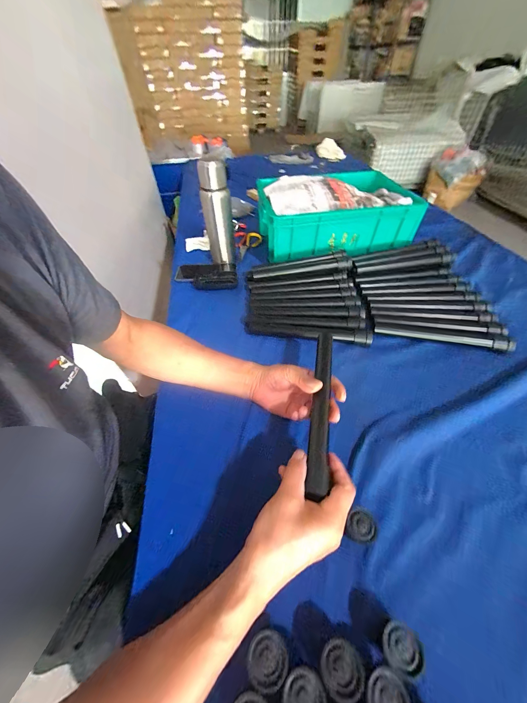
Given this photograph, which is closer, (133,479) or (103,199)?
(133,479)

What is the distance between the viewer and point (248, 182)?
1.160 meters

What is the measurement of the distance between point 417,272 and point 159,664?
778mm

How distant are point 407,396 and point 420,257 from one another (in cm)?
41.1

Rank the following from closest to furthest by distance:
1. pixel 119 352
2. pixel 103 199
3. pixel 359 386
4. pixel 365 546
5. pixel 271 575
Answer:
1. pixel 271 575
2. pixel 365 546
3. pixel 119 352
4. pixel 359 386
5. pixel 103 199

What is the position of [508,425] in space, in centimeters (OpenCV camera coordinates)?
(37.3, 11.2, 37.7)

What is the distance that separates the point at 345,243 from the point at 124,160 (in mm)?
1250

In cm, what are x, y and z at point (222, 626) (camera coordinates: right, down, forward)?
(-3.4, 22.7, 20.5)

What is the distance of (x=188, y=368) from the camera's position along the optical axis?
0.406 metres

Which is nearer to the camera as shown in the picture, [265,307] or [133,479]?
[133,479]

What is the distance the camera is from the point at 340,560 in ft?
0.946

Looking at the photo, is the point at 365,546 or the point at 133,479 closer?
the point at 365,546

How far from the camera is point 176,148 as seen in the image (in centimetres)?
156.1

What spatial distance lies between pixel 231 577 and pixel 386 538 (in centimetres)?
19.3

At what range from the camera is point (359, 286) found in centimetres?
61.0

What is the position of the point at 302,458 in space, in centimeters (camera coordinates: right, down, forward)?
(4.5, 12.4, 28.7)

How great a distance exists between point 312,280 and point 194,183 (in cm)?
130.6

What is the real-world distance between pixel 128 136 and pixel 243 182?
0.589 metres

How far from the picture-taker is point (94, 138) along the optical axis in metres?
1.126

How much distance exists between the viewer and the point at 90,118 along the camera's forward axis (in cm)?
106.0

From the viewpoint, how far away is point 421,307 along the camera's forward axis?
55.2cm

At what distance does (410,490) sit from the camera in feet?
1.111

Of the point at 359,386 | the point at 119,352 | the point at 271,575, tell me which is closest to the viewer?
the point at 271,575
